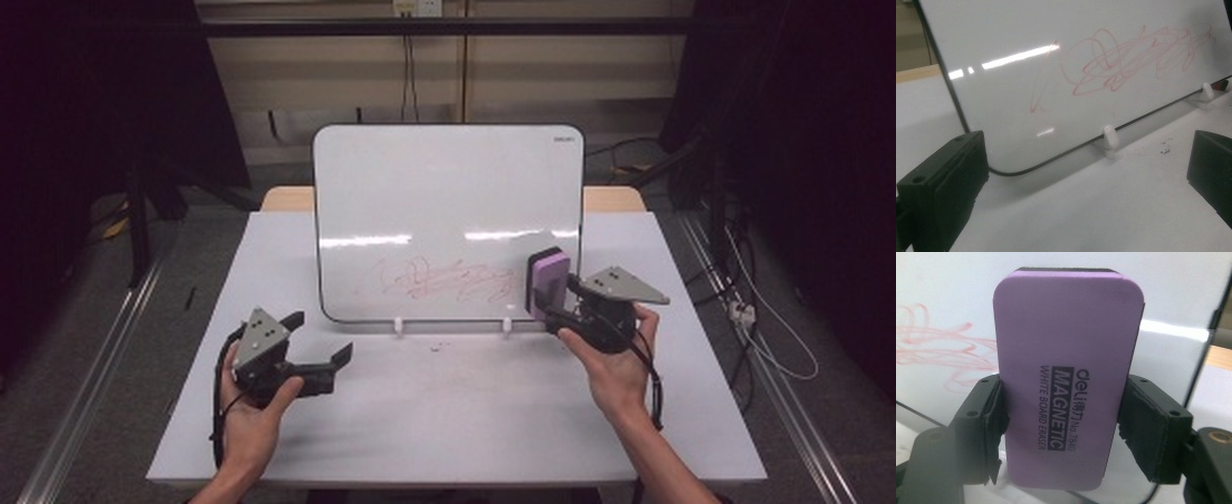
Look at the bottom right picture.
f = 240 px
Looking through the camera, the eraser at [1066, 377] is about 0.088 metres away.
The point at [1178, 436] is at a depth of 0.073 metres.
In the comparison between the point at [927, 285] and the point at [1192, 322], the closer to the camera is the point at [1192, 322].
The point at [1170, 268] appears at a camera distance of 0.170 metres.
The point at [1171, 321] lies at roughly 0.168 metres from the camera.
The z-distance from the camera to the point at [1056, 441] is 0.100 metres.
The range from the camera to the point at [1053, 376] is 0.087 metres.
